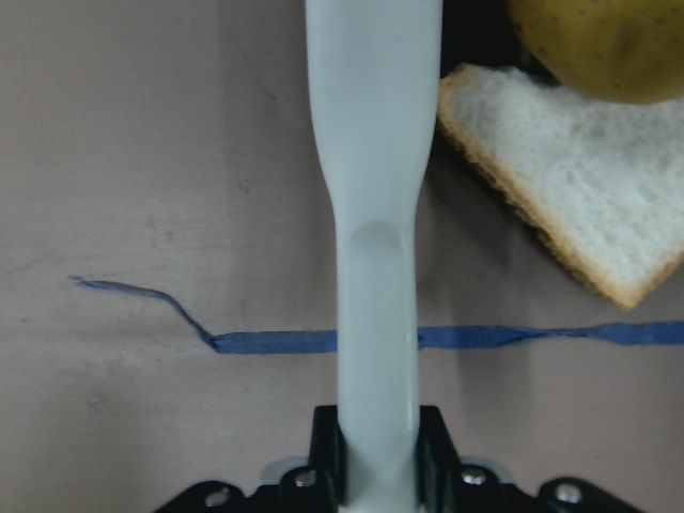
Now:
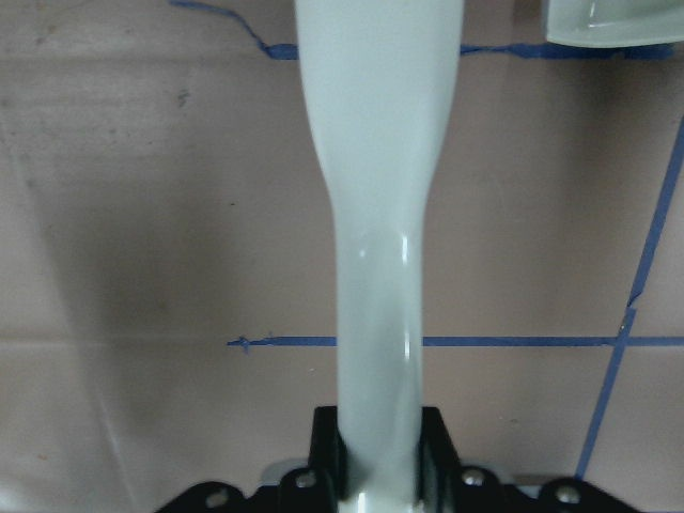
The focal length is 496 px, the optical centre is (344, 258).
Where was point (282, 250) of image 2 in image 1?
out of view
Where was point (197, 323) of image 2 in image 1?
out of view
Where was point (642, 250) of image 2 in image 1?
out of view
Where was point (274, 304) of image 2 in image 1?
out of view
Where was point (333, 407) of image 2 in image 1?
on the gripper
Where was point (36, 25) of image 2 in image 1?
out of view
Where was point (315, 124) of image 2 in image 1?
moved
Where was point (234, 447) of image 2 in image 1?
out of view
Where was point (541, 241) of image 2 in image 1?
out of view
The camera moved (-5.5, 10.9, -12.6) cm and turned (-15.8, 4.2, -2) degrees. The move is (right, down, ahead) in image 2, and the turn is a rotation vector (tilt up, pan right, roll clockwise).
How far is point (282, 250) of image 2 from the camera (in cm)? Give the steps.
Match in image 1: out of view, so can't triangulate
Estimated depth ≈ 39.9 cm
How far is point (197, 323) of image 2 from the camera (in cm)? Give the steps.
Match in image 1: out of view, so can't triangulate
Estimated depth ≈ 43.2 cm
